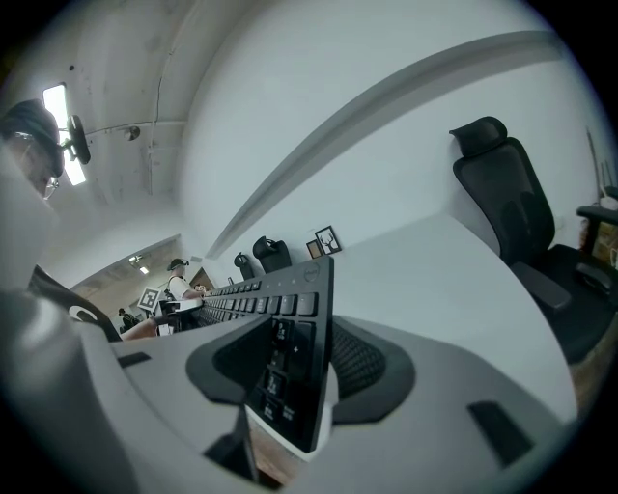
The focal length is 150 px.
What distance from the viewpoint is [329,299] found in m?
0.096

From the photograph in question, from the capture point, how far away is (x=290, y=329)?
98 millimetres

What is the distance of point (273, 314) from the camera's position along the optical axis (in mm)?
111

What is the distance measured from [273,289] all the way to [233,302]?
0.239 ft

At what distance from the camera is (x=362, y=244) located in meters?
0.267

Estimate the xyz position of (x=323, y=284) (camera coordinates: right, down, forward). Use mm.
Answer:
(10, 28, 101)

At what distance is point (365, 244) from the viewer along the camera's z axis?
263 millimetres

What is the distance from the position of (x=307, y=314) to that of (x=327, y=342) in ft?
0.076

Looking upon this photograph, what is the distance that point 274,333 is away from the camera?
4.07 inches

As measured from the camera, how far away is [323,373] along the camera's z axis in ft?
0.237

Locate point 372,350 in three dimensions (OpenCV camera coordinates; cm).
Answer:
(3.2, 5.3, 6.1)

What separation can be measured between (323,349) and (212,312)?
20.5 centimetres

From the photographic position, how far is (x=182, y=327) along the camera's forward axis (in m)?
0.302

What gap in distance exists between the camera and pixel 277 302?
11.3cm

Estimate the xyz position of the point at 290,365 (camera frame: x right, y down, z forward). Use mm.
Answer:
(-13, 85, 86)
